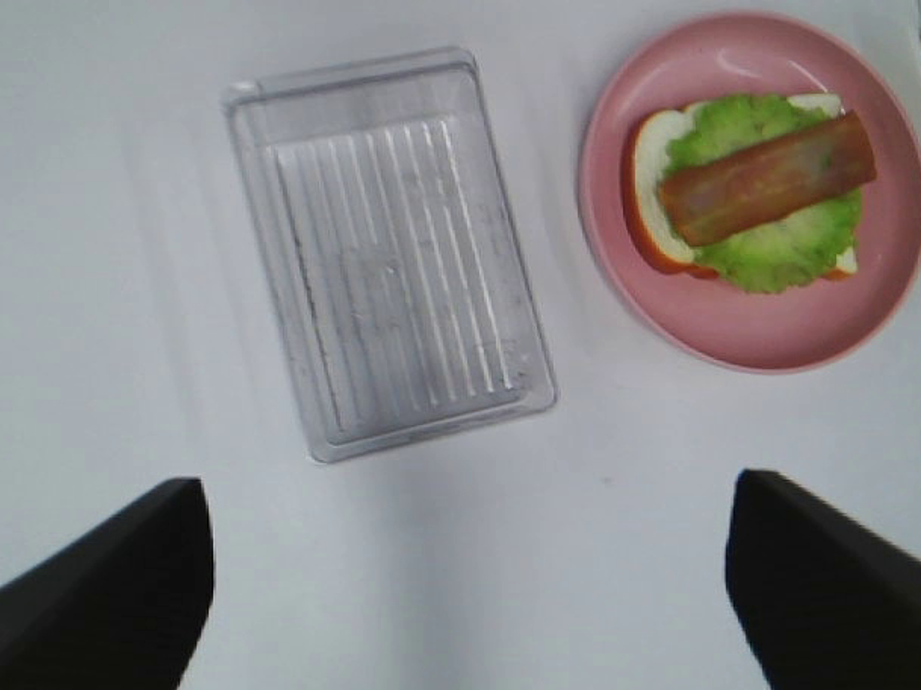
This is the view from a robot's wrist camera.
> How long is a straight line from the fingertips to the bacon strip seen at (752, 188)?
Approx. 0.35 m
